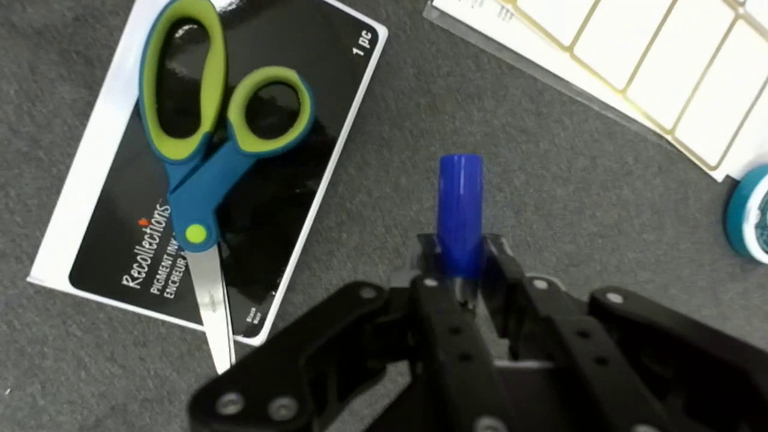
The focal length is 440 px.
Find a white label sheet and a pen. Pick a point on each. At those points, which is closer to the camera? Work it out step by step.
White label sheet: pixel (636, 54), depth ≈ 30.2 cm
Pen: pixel (461, 213), depth ≈ 16.1 cm
Comparison: 16.1 < 30.2
Answer: pen
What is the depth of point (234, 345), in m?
0.25
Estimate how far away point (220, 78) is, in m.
0.22
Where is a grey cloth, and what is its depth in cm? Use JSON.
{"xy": [569, 180], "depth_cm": 30.5}
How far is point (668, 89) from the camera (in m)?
0.31
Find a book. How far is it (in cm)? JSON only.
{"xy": [282, 210], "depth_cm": 24.4}
